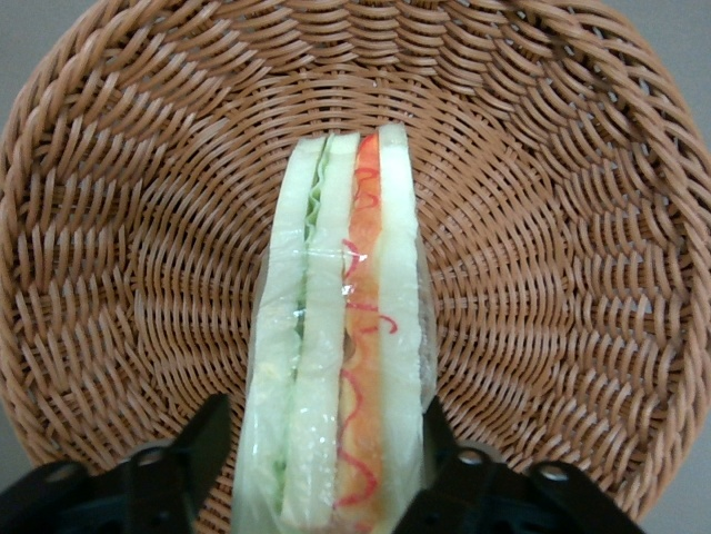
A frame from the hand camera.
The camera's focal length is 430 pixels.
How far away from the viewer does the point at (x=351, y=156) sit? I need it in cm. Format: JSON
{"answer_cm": 15.7}
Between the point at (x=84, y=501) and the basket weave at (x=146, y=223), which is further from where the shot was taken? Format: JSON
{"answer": "basket weave at (x=146, y=223)"}
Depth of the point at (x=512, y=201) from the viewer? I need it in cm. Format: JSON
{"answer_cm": 19.6}
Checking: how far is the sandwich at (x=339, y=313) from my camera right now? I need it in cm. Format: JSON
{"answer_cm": 12.5}
